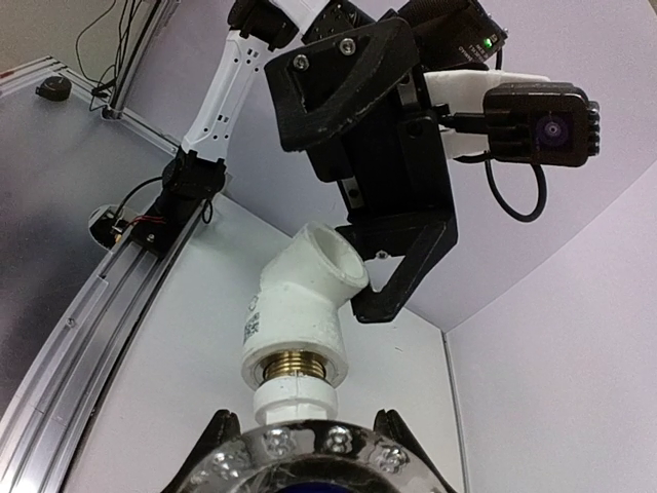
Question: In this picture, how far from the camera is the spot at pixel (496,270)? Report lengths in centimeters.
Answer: Roughly 86.0 cm from the viewpoint.

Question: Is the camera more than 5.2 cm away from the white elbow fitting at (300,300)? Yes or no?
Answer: Yes.

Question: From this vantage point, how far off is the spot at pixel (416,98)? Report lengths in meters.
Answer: It's 0.157 m away.

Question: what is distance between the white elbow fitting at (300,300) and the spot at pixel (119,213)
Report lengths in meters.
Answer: That's roughly 0.533 m.

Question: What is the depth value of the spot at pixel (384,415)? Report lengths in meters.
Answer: Depth: 0.088 m.

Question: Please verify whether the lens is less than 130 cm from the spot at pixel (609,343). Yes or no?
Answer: Yes.

